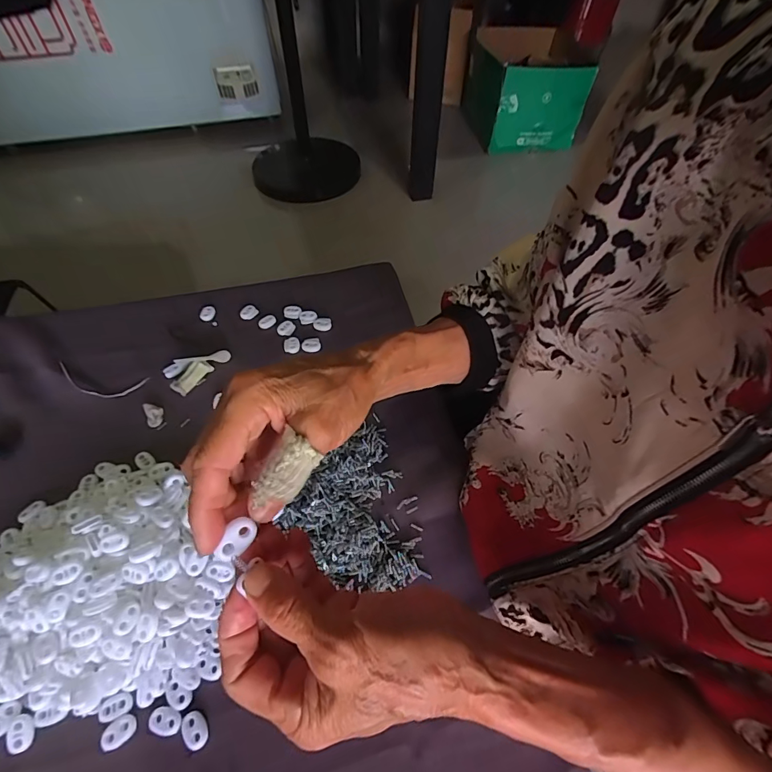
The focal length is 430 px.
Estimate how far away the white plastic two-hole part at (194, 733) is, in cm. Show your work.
Opposite edges: (194, 710), (194, 751)
Physical size ~ 2.9 cm
Size in the image = 751 - 710 = 41 px
Distance = focal length * physical size / size in the image = 430 * 2.9 / 41 = 30.4 cm
